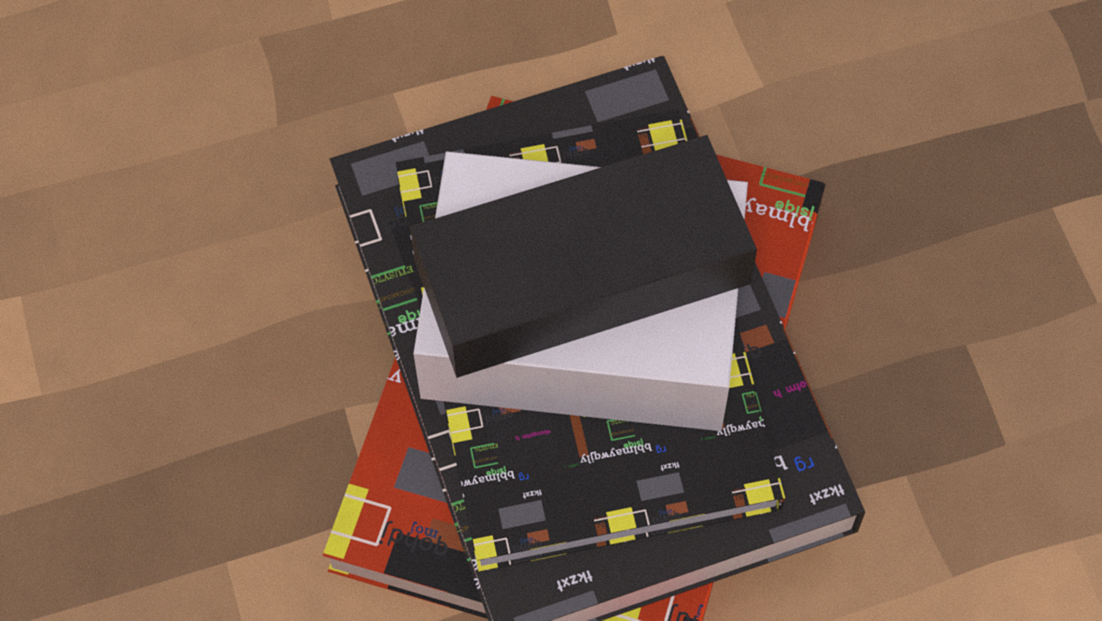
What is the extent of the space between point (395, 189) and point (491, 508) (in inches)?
6.65

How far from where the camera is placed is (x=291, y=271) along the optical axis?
3.344ft

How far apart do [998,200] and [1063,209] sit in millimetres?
32

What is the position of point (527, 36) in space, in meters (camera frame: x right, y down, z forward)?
(-0.012, -0.138, 1.075)

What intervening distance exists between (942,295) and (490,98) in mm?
237

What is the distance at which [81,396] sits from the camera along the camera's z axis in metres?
0.99

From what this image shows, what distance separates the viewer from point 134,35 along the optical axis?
1076 mm

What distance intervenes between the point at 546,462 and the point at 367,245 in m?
0.14

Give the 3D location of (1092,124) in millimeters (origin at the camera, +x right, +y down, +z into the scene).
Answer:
(268, -92, 1051)

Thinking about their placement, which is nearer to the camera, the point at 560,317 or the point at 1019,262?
the point at 560,317

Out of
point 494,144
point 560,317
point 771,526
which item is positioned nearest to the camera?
point 560,317

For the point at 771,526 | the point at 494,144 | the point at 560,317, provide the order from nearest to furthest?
the point at 560,317 < the point at 771,526 < the point at 494,144

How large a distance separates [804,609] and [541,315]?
20.4 centimetres

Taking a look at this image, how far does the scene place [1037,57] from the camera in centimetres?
106.8

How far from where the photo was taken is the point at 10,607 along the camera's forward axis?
949mm

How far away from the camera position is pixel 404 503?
3.098 ft

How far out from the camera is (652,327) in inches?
34.58

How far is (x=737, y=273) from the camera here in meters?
0.87

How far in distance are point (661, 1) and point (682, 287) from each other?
26.4cm

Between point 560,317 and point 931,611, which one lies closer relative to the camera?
point 560,317

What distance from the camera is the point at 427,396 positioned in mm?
915

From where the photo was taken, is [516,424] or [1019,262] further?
[1019,262]

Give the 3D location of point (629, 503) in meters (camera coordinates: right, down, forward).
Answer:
(0.033, 0.082, 0.898)
